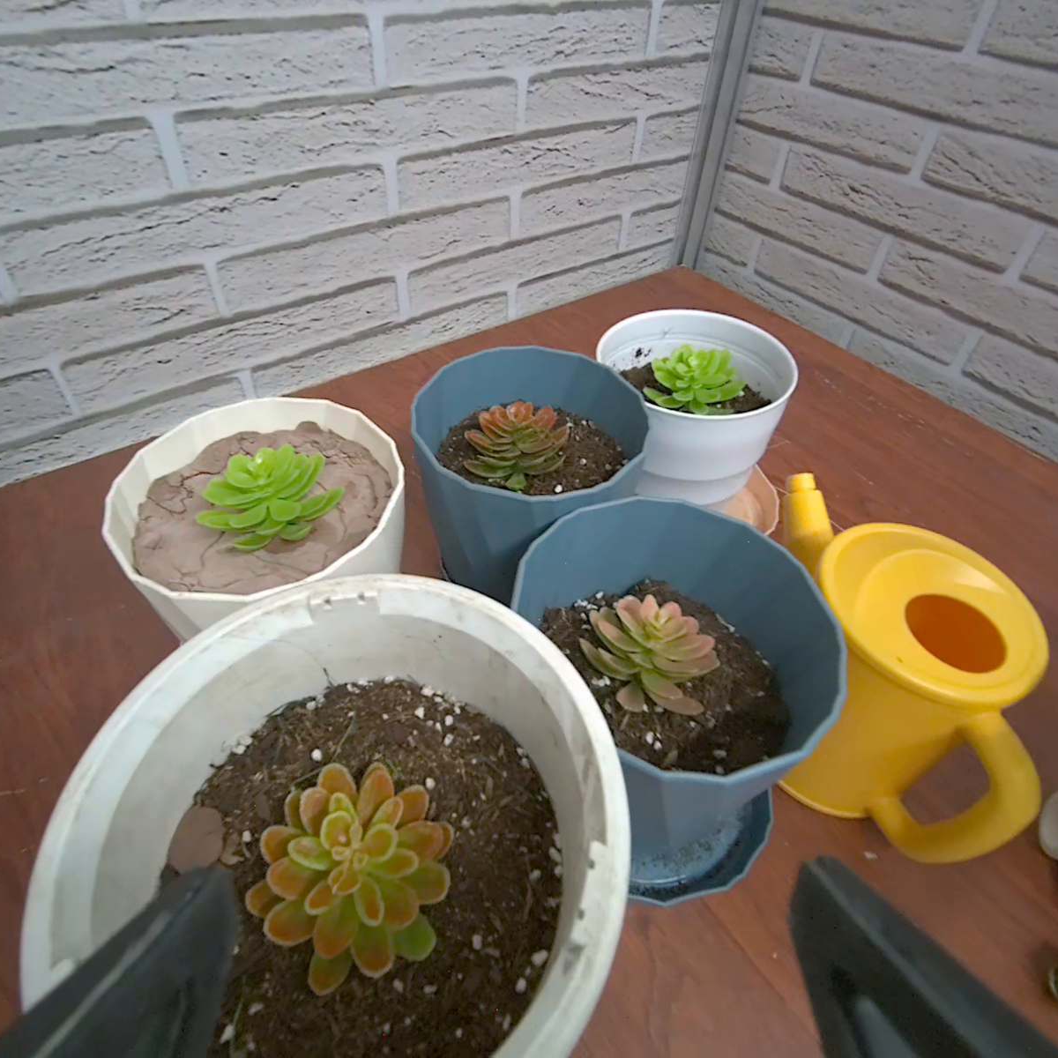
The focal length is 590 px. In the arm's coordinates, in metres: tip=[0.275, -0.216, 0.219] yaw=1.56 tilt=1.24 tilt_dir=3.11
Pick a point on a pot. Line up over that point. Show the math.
Pot: at (324, 595)
Spot straight below the gripper: (489, 1013)
Error right in the image: about -0.067 m
Error up in the image: about 0.112 m
Image right, in the arm's axes = (cos(yaw), sin(yaw)) = (cos(1.56), sin(1.56)) = (0.011, 1.000)
Image up, in the arm's axes = (-sin(yaw), cos(yaw)) = (-1.000, 0.011)
Move = error right * image right + error up * image up = -0.067 * (0.011, 1.000) + 0.112 * (-1.000, 0.011) = (-0.113, -0.066) m
Target = tip + move = (0.275, -0.216) + (-0.113, -0.066) = (0.162, -0.282) m
Length of the move = sqrt((-0.113)^2 + (-0.066)^2) = 0.131 m
Lined up before moving (within 0.02 m)? 0.131 >= 0.02, so no
